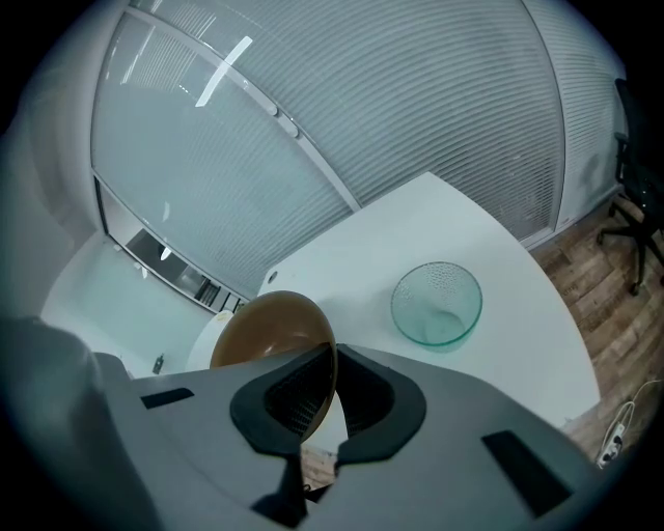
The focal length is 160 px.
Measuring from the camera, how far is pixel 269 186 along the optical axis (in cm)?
53.7

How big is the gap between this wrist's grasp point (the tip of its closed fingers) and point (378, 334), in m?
0.149

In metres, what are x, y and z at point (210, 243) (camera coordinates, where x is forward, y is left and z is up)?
(0.744, 0.697, 0.129)

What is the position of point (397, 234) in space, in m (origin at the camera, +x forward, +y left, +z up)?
(0.325, -0.142, 0.068)

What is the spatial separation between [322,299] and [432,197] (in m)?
0.359

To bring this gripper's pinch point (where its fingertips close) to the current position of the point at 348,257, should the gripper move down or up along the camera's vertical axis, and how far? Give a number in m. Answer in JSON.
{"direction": "up", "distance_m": 0.074}

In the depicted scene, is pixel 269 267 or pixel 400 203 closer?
pixel 400 203

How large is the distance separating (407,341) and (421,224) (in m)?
0.234

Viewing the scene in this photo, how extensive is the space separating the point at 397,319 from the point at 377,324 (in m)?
0.120

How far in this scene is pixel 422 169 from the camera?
444mm

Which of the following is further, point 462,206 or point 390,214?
point 390,214

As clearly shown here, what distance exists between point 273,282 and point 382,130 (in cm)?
67.3

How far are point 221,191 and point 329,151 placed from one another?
477mm

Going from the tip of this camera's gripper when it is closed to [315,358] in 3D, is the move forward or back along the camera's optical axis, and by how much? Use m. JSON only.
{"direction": "back", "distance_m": 0.022}

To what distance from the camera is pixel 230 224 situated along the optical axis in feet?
2.164

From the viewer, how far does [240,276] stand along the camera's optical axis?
93.6cm

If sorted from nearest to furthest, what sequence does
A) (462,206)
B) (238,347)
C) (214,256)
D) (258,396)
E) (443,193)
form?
(258,396)
(238,347)
(462,206)
(443,193)
(214,256)

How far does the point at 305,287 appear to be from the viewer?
1.437 feet

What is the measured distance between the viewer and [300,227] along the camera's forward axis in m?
0.667

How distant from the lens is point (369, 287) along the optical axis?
29.1 centimetres

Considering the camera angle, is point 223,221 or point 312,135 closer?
point 312,135

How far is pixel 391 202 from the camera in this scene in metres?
0.412

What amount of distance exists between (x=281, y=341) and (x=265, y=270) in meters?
0.817

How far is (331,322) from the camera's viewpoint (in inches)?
11.79

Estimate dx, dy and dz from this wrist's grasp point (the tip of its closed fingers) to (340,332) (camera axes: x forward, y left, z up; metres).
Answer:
(0.164, -0.020, -0.068)

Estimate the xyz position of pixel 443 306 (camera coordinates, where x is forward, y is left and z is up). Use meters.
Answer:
(0.166, -0.135, -0.050)

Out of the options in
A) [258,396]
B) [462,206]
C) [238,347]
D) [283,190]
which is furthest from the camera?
[283,190]
